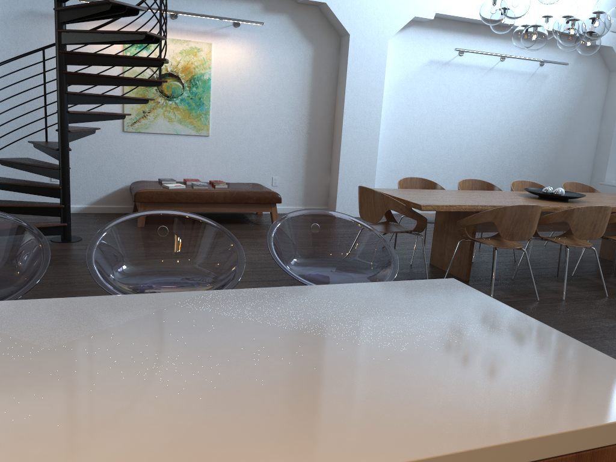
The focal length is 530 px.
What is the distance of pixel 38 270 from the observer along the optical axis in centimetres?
168

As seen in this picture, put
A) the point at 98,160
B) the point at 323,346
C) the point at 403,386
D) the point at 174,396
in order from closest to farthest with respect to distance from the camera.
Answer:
the point at 174,396 < the point at 403,386 < the point at 323,346 < the point at 98,160

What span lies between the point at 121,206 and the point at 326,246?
17.7ft

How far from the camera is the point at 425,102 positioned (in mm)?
8261

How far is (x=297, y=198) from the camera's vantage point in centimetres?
787

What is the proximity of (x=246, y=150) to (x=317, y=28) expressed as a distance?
77.0 inches

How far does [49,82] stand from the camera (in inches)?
235

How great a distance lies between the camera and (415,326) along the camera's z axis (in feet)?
4.78

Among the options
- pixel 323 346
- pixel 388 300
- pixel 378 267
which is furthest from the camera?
pixel 378 267

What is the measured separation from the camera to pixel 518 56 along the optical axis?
868cm

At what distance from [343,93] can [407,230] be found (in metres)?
3.37

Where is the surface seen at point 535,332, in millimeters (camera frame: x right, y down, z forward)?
(627, 281, 1470)

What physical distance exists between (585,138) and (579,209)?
5.84 metres

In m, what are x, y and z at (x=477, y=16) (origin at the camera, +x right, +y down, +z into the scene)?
(2.52, -3.18, 7.92)

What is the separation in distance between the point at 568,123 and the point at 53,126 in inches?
323

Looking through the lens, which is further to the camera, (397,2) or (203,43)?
(397,2)

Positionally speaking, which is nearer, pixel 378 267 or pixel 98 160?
pixel 378 267

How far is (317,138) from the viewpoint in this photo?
25.5 ft

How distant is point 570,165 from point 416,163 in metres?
3.19

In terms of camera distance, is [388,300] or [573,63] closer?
[388,300]

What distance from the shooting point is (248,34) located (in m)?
7.11

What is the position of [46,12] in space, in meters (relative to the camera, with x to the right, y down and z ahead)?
(-3.07, -2.56, 6.25)

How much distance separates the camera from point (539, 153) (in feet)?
30.4
